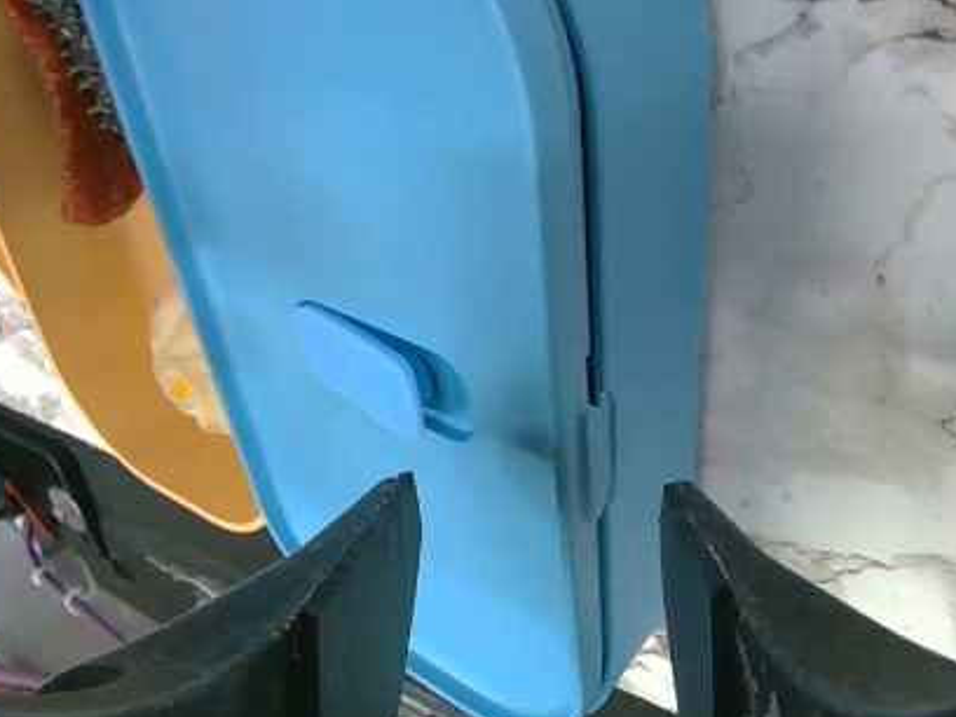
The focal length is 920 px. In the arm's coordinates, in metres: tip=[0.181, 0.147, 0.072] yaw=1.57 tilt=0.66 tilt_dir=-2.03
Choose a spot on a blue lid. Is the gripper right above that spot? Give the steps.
Blue lid: at (324, 19)
Spot straight below the gripper: (575, 465)
Offset right in the image ~ -0.037 m
Offset up in the image ~ 0.069 m
Image right, in the arm's axes = (cos(yaw), sin(yaw)) = (cos(1.57), sin(1.57)) = (0.001, 1.000)
Image up, in the arm's axes = (-sin(yaw), cos(yaw)) = (-1.000, 0.001)
Move = offset right * image right + offset up * image up = -0.037 * (0.001, 1.000) + 0.069 * (-1.000, 0.001) = (-0.069, -0.037) m
New position = tip + move = (0.181, 0.147) + (-0.069, -0.037) = (0.112, 0.110) m
Length of the move = sqrt((-0.069)**2 + (-0.037)**2) = 0.078 m
Lined up (within 0.02 m)? 0.078 >= 0.02, so no
